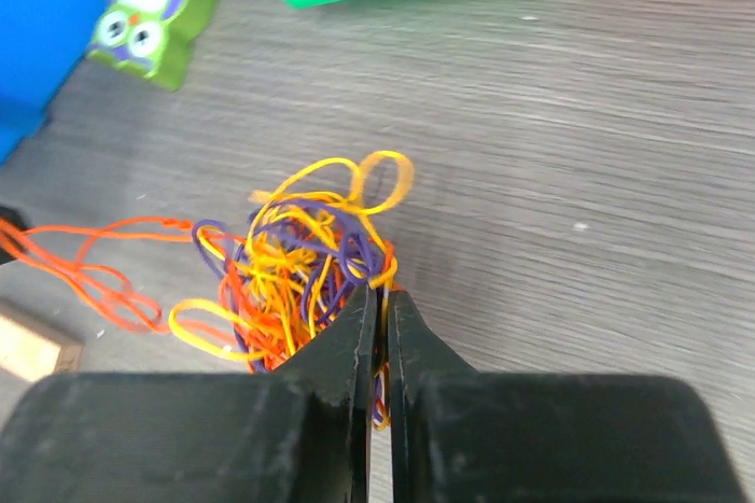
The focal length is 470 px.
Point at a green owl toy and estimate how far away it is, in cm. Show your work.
Location: (152, 23)
Opposite edges: (108, 9), (194, 39)
Apparent size = √((194 - 108)² + (39 - 9)²) = 91 px
Actual size ≈ 4.6 cm
Depth = focal length · actual size / apparent size = 470 · 4.6 / 91 = 23.8 cm
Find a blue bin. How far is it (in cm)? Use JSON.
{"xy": [10, 29], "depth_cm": 22.9}
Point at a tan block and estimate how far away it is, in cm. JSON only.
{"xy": [0, 333], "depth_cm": 25.4}
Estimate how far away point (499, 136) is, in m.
0.20
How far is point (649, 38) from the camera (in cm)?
18.2
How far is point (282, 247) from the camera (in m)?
0.17
